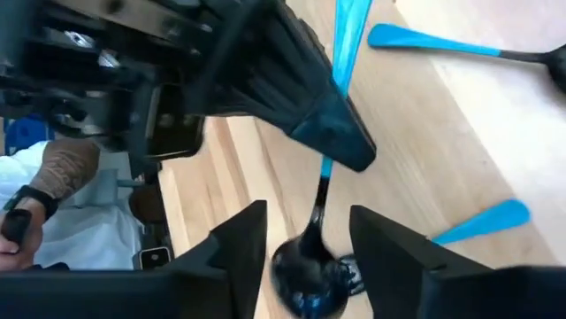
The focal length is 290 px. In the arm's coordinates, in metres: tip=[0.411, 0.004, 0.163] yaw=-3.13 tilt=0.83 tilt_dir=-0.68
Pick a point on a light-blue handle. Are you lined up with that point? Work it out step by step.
Light-blue handle: at (508, 215)
Going straight down, the gripper lands at: (426, 204)
Error right in the image ≈ 0.053 m
Error up in the image ≈ -0.007 m
Image right, in the arm's axes = (cos(yaw), sin(yaw)) = (cos(-3.13), sin(-3.13)) = (-1.000, -0.012)
Image up, in the arm's axes = (-sin(yaw), cos(yaw)) = (0.012, -1.000)
Move = error right * image right + error up * image up = 0.053 * (-1.000, -0.012) + (-0.007) * (0.012, -1.000) = (-0.053, 0.006) m
New position = tip + move = (0.411, 0.004) + (-0.053, 0.006) = (0.358, 0.010) m
Distance to move = sqrt((-0.053)^2 + 0.006^2) = 0.053 m
Lined up (within 0.02 m)? 0.053 >= 0.02, so no
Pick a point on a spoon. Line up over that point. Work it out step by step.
Spoon: at (390, 35)
Going straight down, the gripper lands at: (426, 204)
Error right in the image ≈ -0.019 m
Error up in the image ≈ 0.149 m
Image right, in the arm's axes = (cos(yaw), sin(yaw)) = (cos(-3.13), sin(-3.13)) = (-1.000, -0.012)
Image up, in the arm's axes = (-sin(yaw), cos(yaw)) = (0.012, -1.000)
Move = error right * image right + error up * image up = -0.019 * (-1.000, -0.012) + 0.149 * (0.012, -1.000) = (0.021, -0.149) m
New position = tip + move = (0.411, 0.004) + (0.021, -0.149) = (0.432, -0.145) m
Distance to move = sqrt(0.021^2 + (-0.149)^2) = 0.150 m
Lined up to begin with (within 0.02 m)? 0.150 >= 0.02, so no
